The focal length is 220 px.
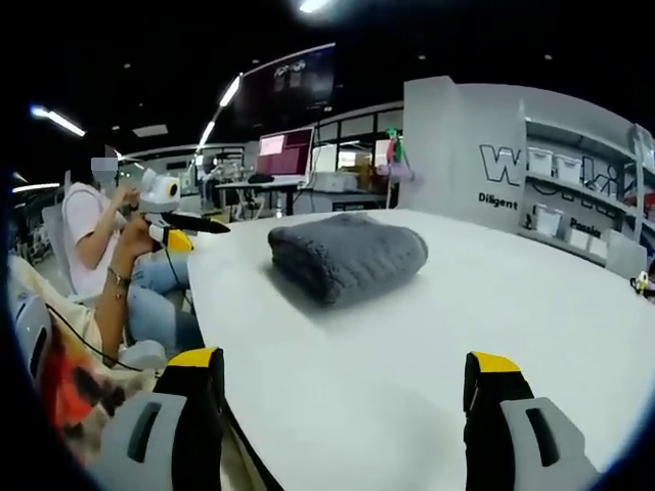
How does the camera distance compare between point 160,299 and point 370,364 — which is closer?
point 370,364

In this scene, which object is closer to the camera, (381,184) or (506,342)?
(506,342)

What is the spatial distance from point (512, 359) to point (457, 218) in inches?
108.26

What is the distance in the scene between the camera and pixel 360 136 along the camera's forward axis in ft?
13.024

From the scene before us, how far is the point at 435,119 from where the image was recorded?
2.245 meters

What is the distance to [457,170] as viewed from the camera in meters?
2.295

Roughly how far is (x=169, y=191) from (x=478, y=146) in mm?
2934

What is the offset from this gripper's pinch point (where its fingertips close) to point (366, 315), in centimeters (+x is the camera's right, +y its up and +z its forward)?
(1.6, -0.8, 9.5)

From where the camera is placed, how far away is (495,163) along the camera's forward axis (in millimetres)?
1945

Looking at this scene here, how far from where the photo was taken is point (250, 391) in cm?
11.9

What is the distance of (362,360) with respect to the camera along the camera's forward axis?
15.9 cm

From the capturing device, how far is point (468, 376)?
0.273ft

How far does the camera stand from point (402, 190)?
2.802m

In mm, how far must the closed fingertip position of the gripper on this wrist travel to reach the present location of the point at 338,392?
41

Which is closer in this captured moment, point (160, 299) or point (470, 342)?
point (470, 342)

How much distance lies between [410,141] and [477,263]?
2745 mm

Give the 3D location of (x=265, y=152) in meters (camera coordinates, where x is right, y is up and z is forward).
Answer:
(-0.373, 0.510, 0.944)

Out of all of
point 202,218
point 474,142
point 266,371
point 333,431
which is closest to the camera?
point 333,431

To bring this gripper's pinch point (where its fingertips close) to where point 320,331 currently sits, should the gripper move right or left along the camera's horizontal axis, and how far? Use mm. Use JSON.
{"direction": "left", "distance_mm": 30}

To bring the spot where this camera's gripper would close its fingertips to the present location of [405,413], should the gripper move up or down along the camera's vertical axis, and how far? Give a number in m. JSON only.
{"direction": "down", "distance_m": 0.048}

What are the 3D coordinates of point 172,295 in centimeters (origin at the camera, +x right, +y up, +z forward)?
(-68.8, -16.1, 68.0)

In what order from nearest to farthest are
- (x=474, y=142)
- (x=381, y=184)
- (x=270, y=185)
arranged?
(x=270, y=185) < (x=474, y=142) < (x=381, y=184)

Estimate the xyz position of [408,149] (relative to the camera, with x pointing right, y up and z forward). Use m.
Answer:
(0.921, 1.437, 2.596)

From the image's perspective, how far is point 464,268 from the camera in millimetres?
366

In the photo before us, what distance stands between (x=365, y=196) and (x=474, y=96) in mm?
2090

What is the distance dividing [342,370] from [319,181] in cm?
255.2

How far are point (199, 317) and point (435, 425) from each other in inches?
9.14
